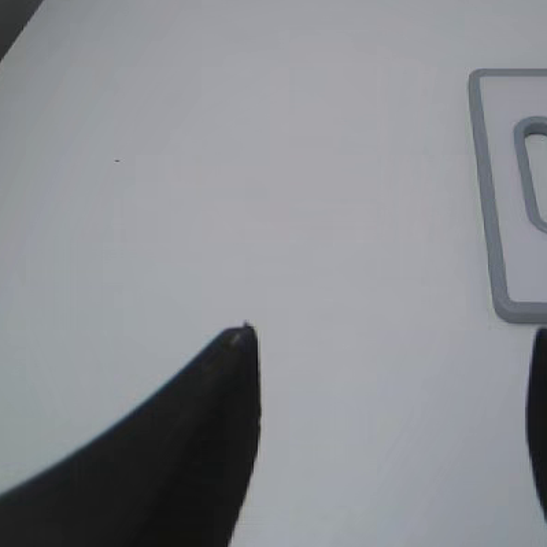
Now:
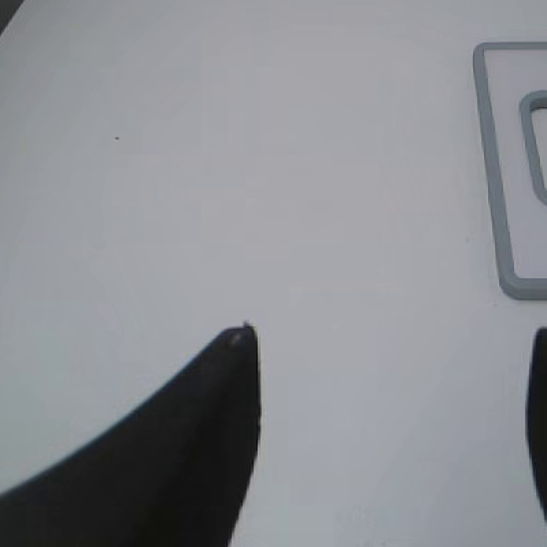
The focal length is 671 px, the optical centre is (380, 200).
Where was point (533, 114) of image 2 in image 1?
[527, 139]
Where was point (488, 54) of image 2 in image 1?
[484, 80]
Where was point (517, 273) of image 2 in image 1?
[510, 296]
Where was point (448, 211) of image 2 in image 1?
[443, 235]
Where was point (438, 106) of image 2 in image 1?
[433, 130]
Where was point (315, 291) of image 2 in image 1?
[311, 313]
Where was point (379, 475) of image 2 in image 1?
[372, 498]
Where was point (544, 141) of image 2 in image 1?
[538, 166]
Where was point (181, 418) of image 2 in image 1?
on the gripper
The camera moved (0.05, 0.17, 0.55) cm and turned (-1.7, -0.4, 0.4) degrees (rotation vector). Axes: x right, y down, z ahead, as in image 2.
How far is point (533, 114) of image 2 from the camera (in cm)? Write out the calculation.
In image 1: (527, 139)
Lens distortion: small
With the camera's turn undone = (527, 139) rotated by (1.7, 0.4, -0.4) degrees = (532, 118)
Disparity in y = 118 - 114 = 4 px, too small to triangulate
Estimated depth ~ 48.3 cm
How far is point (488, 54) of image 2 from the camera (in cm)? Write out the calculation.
In image 1: (484, 80)
Lens distortion: small
With the camera's turn undone = (484, 80) rotated by (1.7, 0.4, -0.4) degrees = (489, 58)
Disparity in y = 58 - 54 = 4 px, too small to triangulate
Estimated depth ~ 52.2 cm
